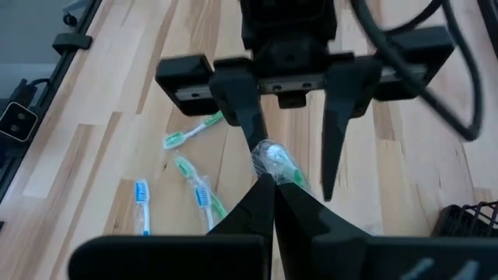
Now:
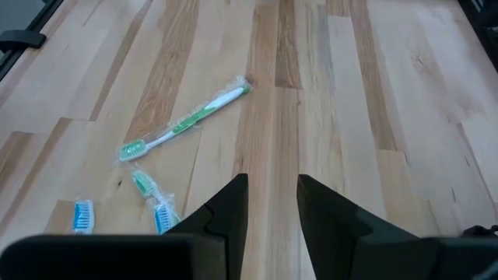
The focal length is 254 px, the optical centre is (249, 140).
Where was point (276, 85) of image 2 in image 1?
hidden
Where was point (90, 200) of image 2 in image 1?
[145, 179]
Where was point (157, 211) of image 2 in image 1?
[197, 190]
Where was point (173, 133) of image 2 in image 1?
[204, 125]
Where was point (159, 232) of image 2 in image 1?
[201, 207]
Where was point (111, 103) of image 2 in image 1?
[152, 98]
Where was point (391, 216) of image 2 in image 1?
[384, 196]
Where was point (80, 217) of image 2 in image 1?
[140, 193]
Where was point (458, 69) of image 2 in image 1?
[462, 63]
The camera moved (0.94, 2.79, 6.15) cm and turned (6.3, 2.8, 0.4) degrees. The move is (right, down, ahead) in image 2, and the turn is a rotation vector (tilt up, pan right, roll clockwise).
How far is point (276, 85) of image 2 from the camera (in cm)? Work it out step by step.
Same point in image 1: hidden, so can't triangulate
Depth by eye ≈ 36.0 cm
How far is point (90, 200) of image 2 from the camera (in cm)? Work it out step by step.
Same point in image 1: (145, 179)
Lens distortion: small
Corrected for the turn = (145, 179) rotated by (-6.3, -2.8, -0.4) degrees = (128, 210)
Parallax in x = 128 - 90 = 38 px
Pixels from centre = 128 - 249 = -121 px
Depth = (focal length · move right - pixels from centre · move ahead) / parallax = (254 · 0.94 - (-121) · 6.15) / 38 = (238.76 - (-744.15)) / 38 = 982.91 / 38 = 25.9 cm
